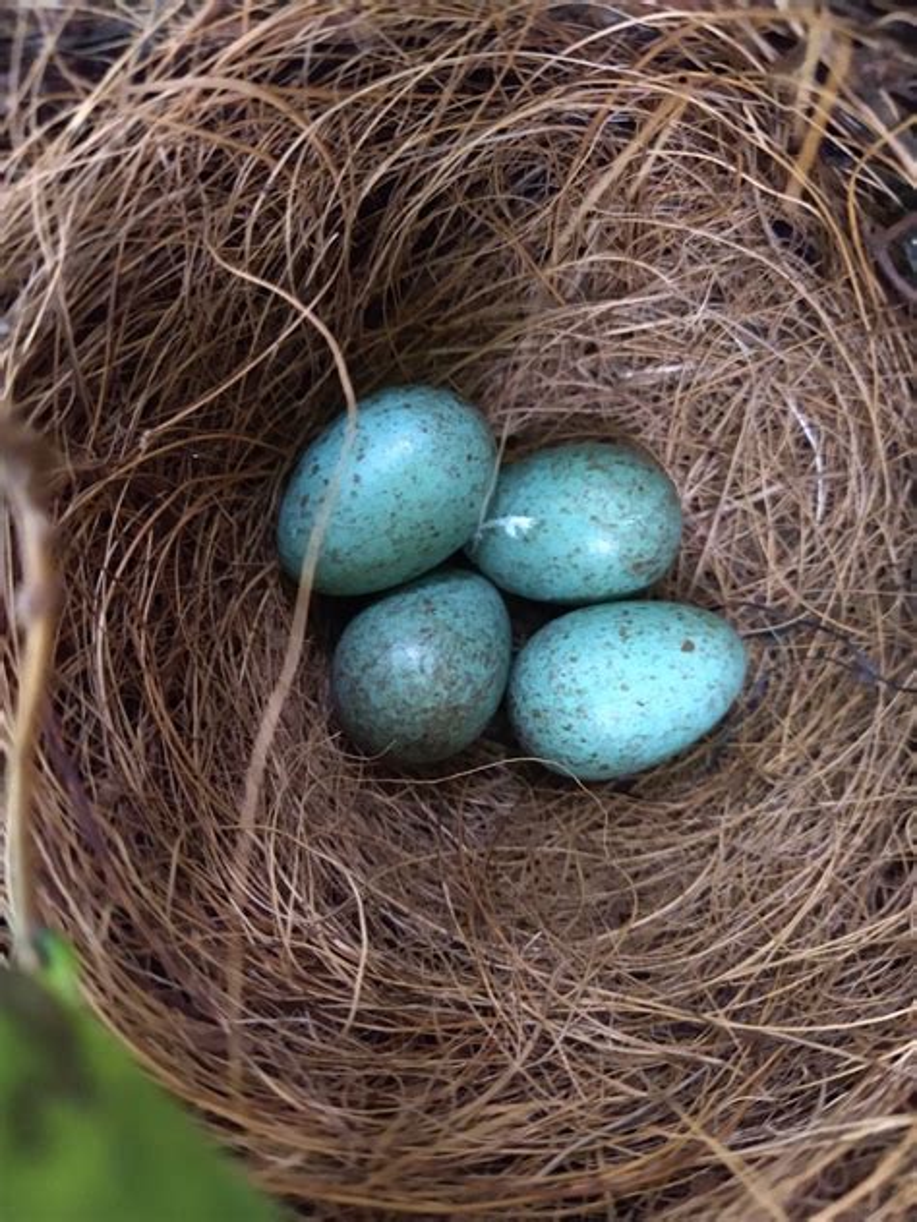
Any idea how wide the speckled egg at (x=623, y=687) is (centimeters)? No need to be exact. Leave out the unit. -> 2
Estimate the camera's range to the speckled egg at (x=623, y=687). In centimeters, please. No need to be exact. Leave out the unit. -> 20
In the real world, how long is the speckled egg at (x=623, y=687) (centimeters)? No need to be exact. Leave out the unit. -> 3
